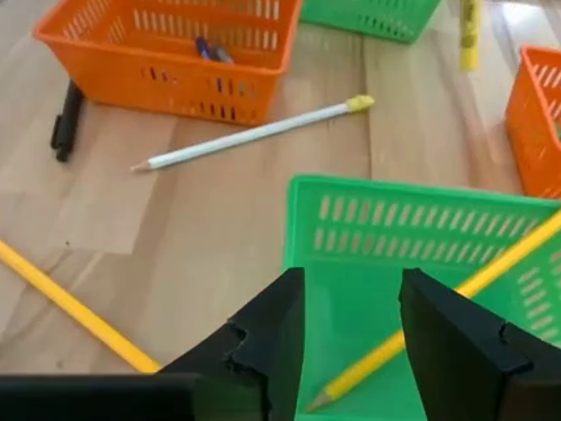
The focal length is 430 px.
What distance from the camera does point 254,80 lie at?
0.263m

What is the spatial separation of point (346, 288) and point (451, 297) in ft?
0.508

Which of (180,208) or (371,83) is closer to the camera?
(180,208)

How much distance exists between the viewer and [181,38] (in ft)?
1.173

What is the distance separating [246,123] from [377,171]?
0.098 meters

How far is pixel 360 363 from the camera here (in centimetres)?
19.8

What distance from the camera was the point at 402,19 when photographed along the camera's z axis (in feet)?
1.204

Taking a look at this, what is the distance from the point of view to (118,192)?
0.267 m

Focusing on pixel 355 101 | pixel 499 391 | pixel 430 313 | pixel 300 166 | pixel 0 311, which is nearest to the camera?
pixel 499 391

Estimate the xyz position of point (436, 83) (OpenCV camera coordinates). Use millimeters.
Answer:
(135, -109, 355)

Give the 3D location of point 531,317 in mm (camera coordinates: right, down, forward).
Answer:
(137, 59, 219)

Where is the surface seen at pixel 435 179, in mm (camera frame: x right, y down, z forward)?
(109, -22, 289)

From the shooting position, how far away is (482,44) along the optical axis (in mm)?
397

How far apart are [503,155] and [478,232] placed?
0.118m

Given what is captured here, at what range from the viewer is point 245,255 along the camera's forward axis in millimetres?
246

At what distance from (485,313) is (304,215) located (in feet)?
0.480

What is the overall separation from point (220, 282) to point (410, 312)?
0.510 ft

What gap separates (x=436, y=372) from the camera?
80 mm

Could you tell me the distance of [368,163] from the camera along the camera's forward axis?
0.965 ft

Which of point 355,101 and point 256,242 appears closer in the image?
point 256,242

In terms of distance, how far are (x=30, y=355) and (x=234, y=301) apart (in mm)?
96

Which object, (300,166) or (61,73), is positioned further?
(61,73)

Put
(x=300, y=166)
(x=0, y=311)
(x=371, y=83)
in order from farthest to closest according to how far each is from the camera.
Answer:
(x=371, y=83)
(x=300, y=166)
(x=0, y=311)
